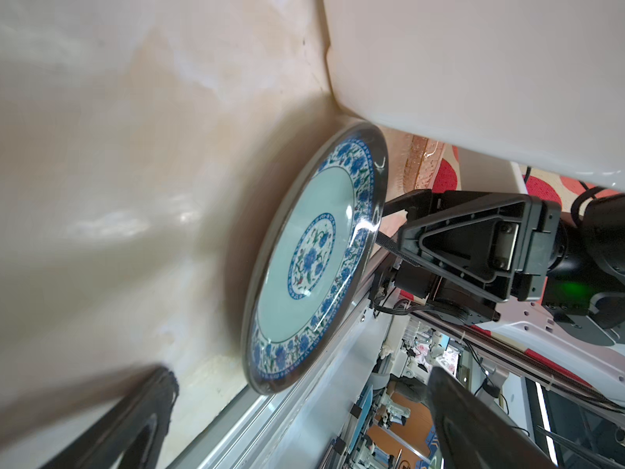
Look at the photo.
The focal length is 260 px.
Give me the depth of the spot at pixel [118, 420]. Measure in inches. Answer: Maybe 2.6 inches.
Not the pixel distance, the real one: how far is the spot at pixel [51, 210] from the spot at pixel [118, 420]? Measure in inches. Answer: Approximately 2.1 inches.
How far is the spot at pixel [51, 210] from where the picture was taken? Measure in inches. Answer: Somewhere near 2.0 inches.
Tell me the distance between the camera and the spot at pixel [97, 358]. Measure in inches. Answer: Roughly 2.8 inches from the viewpoint.
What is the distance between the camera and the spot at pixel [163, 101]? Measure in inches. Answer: Estimated at 2.4 inches.
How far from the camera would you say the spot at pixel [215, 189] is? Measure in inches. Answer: Somewhere near 3.3 inches.
